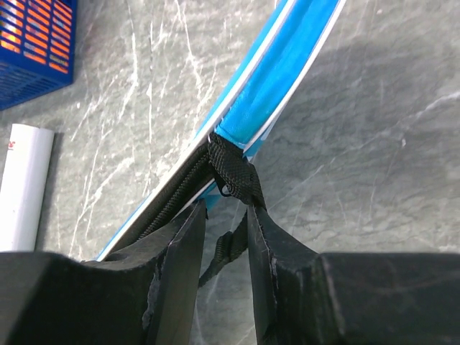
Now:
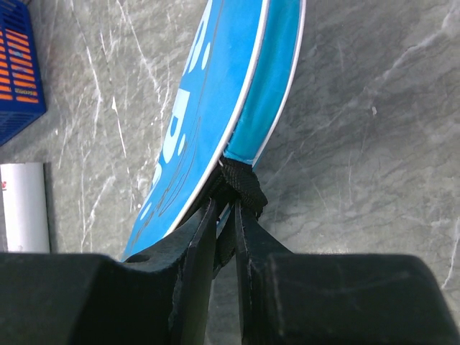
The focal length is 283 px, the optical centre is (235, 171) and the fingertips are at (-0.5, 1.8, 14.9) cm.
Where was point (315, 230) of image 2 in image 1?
[332, 239]
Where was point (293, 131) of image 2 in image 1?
[327, 147]
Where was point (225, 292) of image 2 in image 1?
[228, 287]
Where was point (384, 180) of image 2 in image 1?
[403, 203]
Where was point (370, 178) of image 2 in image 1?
[391, 200]
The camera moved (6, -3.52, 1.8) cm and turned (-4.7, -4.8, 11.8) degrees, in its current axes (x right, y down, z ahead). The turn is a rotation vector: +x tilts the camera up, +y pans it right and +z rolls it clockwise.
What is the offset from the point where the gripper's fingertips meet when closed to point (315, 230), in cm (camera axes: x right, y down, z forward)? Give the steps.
Match in image 1: (332, 239)
Lens distortion: small
Corrected for the turn = (332, 239) rotated by (4.7, 4.8, -11.8) degrees = (368, 193)
Parallax in x = 368 - 315 = 53 px
Pixels from centre = 368 - 235 = 133 px
Depth = (focal length * move right - pixels from centre * move ahead) / parallax = (283 * 6 - 133 * 1.8) / 53 = (1698 - 239.4) / 53 = 1458.6 / 53 = 27.5 cm
Right of the camera = (x - centre x) * depth / focal length = (315 - 235) * 27.5 / 283 = 7.8 cm
Down from the camera = (y - centre y) * depth / focal length = (230 - 171) * 27.5 / 283 = 5.7 cm
From the fingertips = (right, down, depth) - fingertips = (7.8, 5.7, 27.5) - (-0.5, 1.8, 14.9) = (8.3, 3.9, 12.6) cm
Between the fingers? no
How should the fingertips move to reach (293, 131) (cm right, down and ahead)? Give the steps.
Match in image 1: (327, 147)
Lens distortion: small
Corrected for the turn = (327, 147) rotated by (4.7, 4.8, -11.8) degrees = (346, 101)
Parallax in x = 346 - 293 = 53 px
Pixels from centre = 346 - 235 = 111 px
Depth = (focal length * move right - pixels from centre * move ahead) / parallax = (283 * 6 - 111 * 1.8) / 53 = (1698 - 199.8) / 53 = 1498.2 / 53 = 28.3 cm
Right of the camera = (x - centre x) * depth / focal length = (293 - 235) * 28.3 / 283 = 5.8 cm
Down from the camera = (y - centre y) * depth / focal length = (131 - 171) * 28.3 / 283 = -4.0 cm
From the fingertips = (right, down, depth) - fingertips = (5.8, -4.0, 28.3) - (-0.5, 1.8, 14.9) = (6.3, -5.8, 13.4) cm
Between the fingers? no
